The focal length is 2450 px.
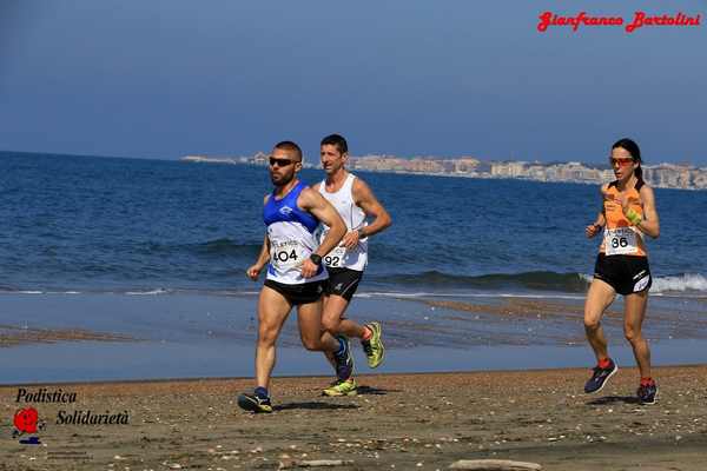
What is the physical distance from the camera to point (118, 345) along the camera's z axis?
27.5 meters

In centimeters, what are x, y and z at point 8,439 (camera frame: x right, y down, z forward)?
(-203, 121, 1443)

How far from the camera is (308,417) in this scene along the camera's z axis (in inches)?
666

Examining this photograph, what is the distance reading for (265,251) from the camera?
686 inches

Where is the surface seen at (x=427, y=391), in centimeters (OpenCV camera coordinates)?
(64, 135, 2110)

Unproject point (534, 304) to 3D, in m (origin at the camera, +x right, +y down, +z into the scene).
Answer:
(3.23, 1.23, 43.64)

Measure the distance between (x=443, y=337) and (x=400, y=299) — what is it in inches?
400

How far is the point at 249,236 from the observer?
80.0 meters

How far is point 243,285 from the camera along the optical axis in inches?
1815

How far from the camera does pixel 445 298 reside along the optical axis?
44.4 meters

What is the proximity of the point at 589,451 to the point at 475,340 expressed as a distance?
57.8 feet

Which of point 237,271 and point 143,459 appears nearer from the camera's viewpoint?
point 143,459

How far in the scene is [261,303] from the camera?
662 inches

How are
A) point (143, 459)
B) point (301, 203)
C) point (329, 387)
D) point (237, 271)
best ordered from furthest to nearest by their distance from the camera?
point (237, 271) → point (329, 387) → point (301, 203) → point (143, 459)

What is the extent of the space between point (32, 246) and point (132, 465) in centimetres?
4775

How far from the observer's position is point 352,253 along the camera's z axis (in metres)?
18.8

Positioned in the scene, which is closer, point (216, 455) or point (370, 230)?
point (216, 455)

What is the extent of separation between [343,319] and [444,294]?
27.7 metres

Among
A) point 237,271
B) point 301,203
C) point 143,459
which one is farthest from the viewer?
point 237,271

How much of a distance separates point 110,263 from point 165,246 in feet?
36.3

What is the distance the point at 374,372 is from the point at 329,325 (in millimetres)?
6262

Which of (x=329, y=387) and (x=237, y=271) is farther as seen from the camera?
(x=237, y=271)

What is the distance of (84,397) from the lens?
19.6m
